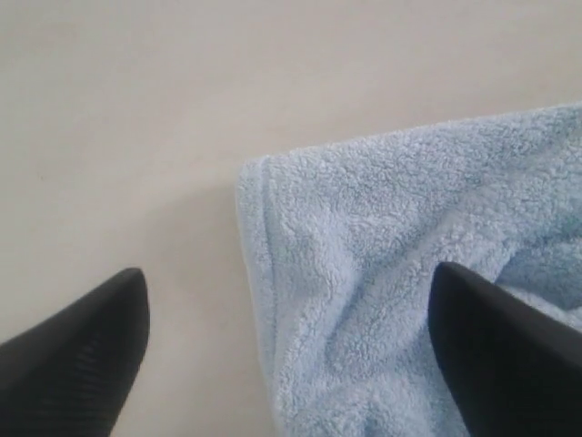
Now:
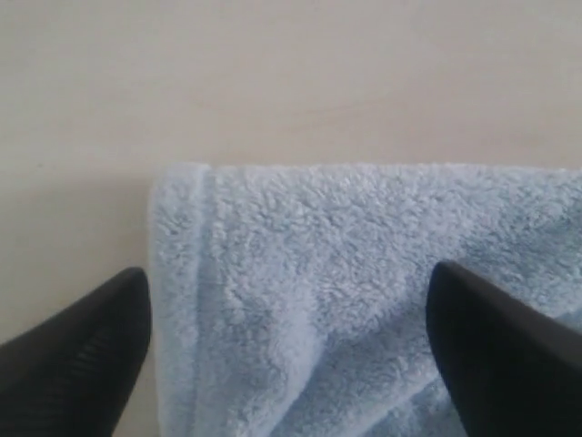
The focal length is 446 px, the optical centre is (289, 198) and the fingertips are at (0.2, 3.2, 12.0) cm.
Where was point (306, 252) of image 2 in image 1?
[334, 194]
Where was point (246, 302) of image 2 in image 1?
[296, 230]
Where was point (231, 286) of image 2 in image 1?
[284, 219]
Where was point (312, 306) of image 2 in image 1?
[346, 235]
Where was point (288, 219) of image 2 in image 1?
[315, 170]
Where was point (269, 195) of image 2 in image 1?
[303, 159]
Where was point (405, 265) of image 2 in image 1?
[414, 198]
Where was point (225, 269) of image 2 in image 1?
[279, 208]
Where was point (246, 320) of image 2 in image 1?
[298, 244]
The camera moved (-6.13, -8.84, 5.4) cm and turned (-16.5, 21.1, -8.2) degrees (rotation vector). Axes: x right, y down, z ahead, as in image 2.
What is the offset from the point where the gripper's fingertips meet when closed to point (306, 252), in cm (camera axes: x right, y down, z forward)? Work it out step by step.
Same point in image 1: (334, 194)
Lens distortion: small
With the camera's turn undone = (334, 194) rotated by (16.5, -21.1, 8.2) degrees = (174, 53)
Parallax in y = 53 − 252 = -199 px
Pixels from centre = 53 − 198 = -145 px
Depth = (focal length × move down − pixels from centre × move ahead) ÷ parallax = (446 × (-8.84) − (-145) × 5.4) ÷ (-199) = (-3942.64 − (-783)) ÷ (-199) = -3159.64 ÷ (-199) = 15.9 cm
Right of the camera = (x − centre x) × depth ÷ focal length = (306 − 289) × 15.9 ÷ 446 = 0.6 cm
Down from the camera = (y − centre y) × depth ÷ focal length = (252 − 198) × 15.9 ÷ 446 = 1.9 cm
Offset = (right, down, depth) − fingertips = (0.6, 1.9, 15.9) − (0.2, 3.2, 12.0) = (0.4, -1.3, 3.9) cm
Is that point where the fingertips would close? no
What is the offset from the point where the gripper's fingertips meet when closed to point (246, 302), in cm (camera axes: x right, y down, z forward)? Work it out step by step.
Same point in image 1: (296, 230)
Lens distortion: small
With the camera's turn undone = (296, 230) rotated by (16.5, -21.1, 8.2) degrees = (127, 85)
Parallax in y = 85 − 302 = -217 px
Pixels from centre = 85 − 198 = -113 px
Depth = (focal length × move down − pixels from centre × move ahead) ÷ parallax = (446 × (-8.84) − (-113) × 5.4) ÷ (-217) = (-3942.64 − (-610.2)) ÷ (-217) = -3332.44 ÷ (-217) = 15.4 cm
Right of the camera = (x − centre x) × depth ÷ focal length = (246 − 289) × 15.4 ÷ 446 = -1.5 cm
Down from the camera = (y − centre y) × depth ÷ focal length = (302 − 198) × 15.4 ÷ 446 = 3.6 cm
Offset = (right, down, depth) − fingertips = (-1.5, 3.6, 15.4) − (0.2, 3.2, 12.0) = (-1.7, 0.4, 3.4) cm
Is that point where the fingertips would close? no
